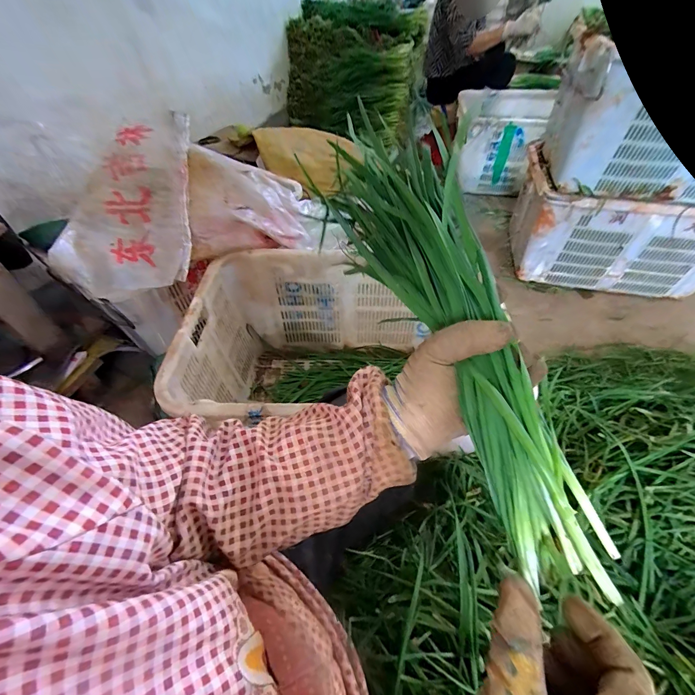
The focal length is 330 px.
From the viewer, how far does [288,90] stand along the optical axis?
2.143 m

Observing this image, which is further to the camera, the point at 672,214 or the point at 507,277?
the point at 507,277

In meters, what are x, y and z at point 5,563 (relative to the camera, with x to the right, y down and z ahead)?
(-0.129, 0.082, 0.127)

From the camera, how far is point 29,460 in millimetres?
145

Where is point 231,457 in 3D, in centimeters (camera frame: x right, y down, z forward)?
(-9.4, 8.9, 27.1)

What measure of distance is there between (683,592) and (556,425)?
335mm

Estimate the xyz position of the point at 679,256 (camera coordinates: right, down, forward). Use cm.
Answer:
(99.7, -27.5, 100.7)

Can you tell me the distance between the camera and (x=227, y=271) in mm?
806

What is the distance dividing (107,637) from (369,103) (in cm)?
221.9

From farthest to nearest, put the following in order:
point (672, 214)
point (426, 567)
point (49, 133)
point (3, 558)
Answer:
point (672, 214) > point (49, 133) > point (426, 567) > point (3, 558)

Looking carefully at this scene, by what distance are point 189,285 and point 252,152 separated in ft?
2.658

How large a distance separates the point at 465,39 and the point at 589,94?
1104mm

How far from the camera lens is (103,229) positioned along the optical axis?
0.719m

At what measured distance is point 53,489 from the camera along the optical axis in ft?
0.493

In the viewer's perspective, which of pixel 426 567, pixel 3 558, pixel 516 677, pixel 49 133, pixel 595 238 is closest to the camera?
pixel 3 558

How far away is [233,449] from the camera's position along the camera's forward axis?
0.276 metres

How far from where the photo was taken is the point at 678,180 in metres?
0.886

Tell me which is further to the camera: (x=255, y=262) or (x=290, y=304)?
(x=290, y=304)

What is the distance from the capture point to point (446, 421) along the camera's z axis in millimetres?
266

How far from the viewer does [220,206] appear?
0.770 m

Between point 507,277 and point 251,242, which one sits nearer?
point 251,242

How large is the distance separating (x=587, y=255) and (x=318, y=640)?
125.4 cm

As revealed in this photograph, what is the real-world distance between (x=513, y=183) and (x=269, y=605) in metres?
1.835
